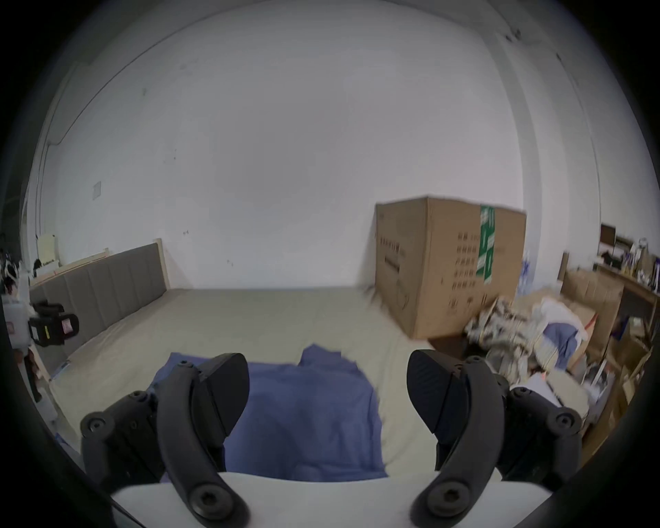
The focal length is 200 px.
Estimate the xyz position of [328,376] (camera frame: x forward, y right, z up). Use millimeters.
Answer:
(472, -4, -302)

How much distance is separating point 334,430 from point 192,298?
1104 mm

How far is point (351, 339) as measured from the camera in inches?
26.41

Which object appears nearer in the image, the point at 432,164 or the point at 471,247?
the point at 471,247

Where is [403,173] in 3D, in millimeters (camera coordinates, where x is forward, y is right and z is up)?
(1054, 442, 552)

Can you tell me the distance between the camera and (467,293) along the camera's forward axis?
598mm

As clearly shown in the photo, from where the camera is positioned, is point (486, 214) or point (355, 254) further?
point (355, 254)

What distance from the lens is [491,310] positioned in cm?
56.4

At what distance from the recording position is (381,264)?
106.0cm

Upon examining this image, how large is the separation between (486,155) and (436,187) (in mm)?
589

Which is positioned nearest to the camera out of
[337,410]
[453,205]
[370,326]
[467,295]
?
[337,410]

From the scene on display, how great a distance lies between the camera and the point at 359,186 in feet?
3.52

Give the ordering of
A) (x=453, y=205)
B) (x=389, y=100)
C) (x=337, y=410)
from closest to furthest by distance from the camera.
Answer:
(x=337, y=410), (x=453, y=205), (x=389, y=100)

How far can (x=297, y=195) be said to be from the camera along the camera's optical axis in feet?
3.53

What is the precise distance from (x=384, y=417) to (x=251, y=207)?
1.17m

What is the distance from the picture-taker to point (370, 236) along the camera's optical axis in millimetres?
1152

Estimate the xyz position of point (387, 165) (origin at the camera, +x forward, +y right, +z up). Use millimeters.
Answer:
(1040, 343, 594)

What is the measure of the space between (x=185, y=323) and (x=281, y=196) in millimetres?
853

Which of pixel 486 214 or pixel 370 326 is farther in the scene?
pixel 370 326

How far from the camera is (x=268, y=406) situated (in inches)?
15.03

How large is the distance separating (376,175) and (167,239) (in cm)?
150.5

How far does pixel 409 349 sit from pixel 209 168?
4.744ft

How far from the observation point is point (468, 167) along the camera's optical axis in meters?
1.03
